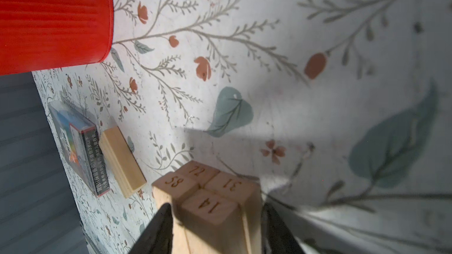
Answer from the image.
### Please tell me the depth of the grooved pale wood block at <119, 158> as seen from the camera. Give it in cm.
Estimated at 18.0 cm.

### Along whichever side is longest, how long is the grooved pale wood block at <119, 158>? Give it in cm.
Somewhere around 5.9 cm.

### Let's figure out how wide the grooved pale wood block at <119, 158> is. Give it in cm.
Looks like 2.4 cm.

